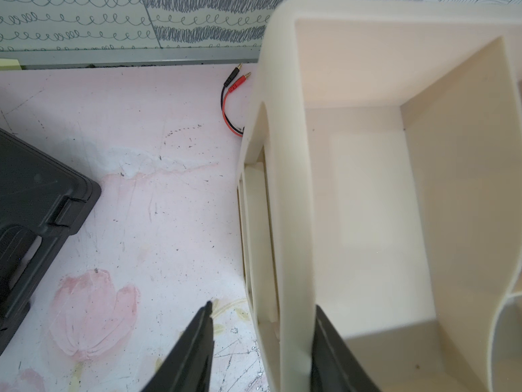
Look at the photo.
Input: How much does the wrist need to advance for the fingertips to be even with the black case located at (14, 196)? No need to be exact. Use a full sentence.
Output: In the gripper's forward direction, the gap from the tips to the black case located at (14, 196) measures 16 cm.
Input: Gripper needs to go left or right to reach the black case located at (14, 196)? Use a full sentence.
Output: Measured against the claw, the black case located at (14, 196) lies left.
